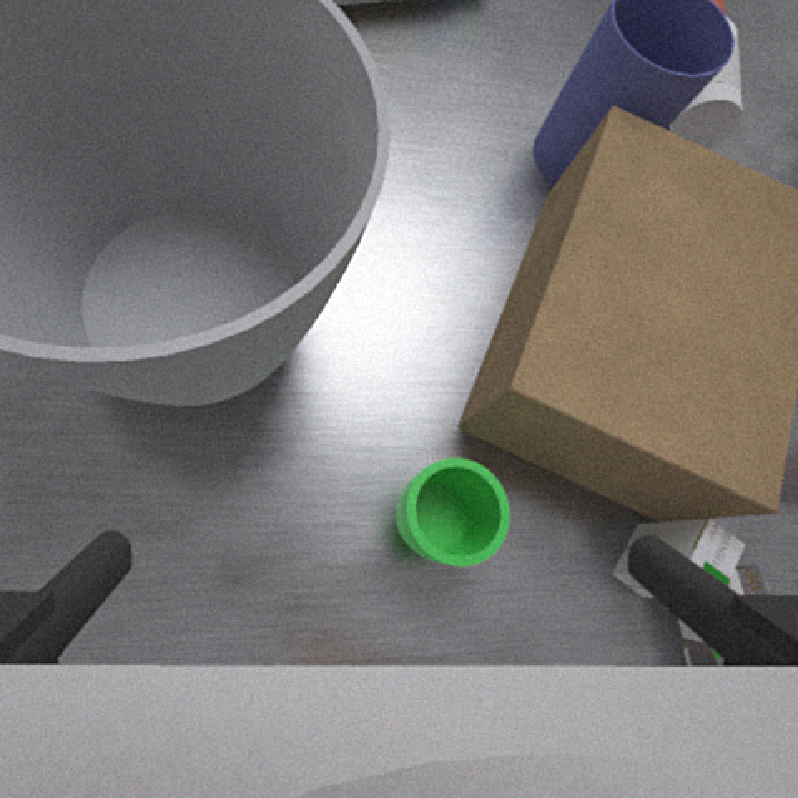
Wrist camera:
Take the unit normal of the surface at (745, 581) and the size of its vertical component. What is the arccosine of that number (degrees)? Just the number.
0
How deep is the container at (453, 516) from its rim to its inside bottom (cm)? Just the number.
3.8
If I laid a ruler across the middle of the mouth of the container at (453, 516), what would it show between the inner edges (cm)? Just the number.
4.2
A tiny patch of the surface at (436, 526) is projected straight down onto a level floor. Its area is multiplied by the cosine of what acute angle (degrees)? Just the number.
0
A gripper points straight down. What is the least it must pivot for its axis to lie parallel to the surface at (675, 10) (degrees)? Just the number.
0
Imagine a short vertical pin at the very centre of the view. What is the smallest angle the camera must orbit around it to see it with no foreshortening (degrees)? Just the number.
70
